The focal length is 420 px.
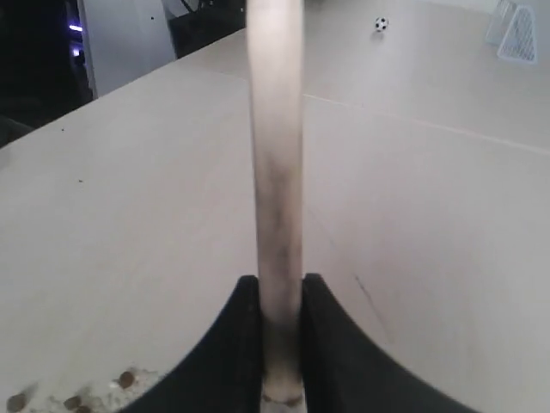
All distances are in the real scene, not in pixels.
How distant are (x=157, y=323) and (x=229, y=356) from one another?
0.657ft

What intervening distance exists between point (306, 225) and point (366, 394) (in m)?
0.297

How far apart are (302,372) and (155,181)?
1.024 feet

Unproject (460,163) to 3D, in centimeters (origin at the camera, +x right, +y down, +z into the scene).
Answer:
(21.9, -3.2, 50.1)

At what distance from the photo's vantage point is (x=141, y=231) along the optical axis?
331mm

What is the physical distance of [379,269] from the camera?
32.6cm

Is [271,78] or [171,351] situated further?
[171,351]

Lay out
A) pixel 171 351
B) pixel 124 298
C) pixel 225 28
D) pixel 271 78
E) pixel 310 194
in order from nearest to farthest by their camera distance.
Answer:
pixel 271 78, pixel 171 351, pixel 124 298, pixel 310 194, pixel 225 28

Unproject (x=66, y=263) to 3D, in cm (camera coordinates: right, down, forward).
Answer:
(-14.2, 5.1, 29.4)

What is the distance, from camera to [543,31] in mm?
1058

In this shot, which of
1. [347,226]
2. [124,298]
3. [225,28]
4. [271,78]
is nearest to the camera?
[271,78]

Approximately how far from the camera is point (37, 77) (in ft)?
6.682

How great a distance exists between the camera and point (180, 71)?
0.641 meters

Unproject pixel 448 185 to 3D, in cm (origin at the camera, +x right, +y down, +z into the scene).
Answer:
(18.5, -0.5, 45.2)

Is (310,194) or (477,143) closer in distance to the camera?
(310,194)

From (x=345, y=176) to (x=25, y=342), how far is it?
30.9 cm

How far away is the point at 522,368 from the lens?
0.265m

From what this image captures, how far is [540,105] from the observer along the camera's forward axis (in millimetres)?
726

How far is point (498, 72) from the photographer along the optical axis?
887 mm

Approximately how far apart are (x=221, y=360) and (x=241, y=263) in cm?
23.8

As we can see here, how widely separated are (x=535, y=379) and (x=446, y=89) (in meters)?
0.581

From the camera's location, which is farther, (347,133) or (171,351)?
(347,133)

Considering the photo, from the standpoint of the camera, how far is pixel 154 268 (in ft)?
0.981
